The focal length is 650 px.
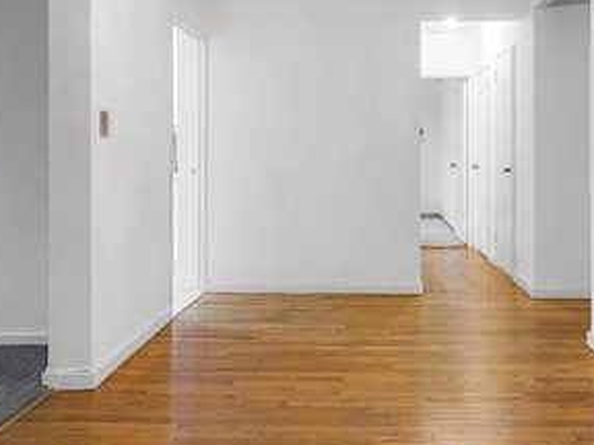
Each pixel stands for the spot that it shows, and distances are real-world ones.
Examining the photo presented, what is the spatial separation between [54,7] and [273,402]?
7.46ft

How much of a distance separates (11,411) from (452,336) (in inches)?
100

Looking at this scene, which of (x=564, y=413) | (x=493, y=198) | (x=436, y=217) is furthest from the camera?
(x=436, y=217)

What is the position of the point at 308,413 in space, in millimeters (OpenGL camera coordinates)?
(67, -872, -3148)

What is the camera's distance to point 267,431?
9.71 ft

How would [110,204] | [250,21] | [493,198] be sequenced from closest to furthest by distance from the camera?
1. [110,204]
2. [250,21]
3. [493,198]

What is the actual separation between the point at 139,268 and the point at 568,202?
3.29 meters

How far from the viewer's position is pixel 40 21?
164 inches

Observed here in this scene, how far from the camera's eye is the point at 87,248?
353 cm

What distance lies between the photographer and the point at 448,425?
2936 mm

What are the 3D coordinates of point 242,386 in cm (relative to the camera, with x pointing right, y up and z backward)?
(-27, -83, -354)

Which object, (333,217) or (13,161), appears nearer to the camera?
(13,161)

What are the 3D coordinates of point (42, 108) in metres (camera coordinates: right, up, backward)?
(-1.58, 0.73, -4.23)

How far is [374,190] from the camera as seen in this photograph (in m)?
5.53

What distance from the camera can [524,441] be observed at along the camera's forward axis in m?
2.74

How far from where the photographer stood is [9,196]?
14.1ft

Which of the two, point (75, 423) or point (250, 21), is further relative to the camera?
point (250, 21)

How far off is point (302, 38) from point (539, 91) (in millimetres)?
2026

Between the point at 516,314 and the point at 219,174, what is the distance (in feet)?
8.83

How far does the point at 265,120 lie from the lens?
220 inches

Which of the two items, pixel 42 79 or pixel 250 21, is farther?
pixel 250 21

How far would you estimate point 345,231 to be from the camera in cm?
561

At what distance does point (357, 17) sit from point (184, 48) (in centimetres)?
155
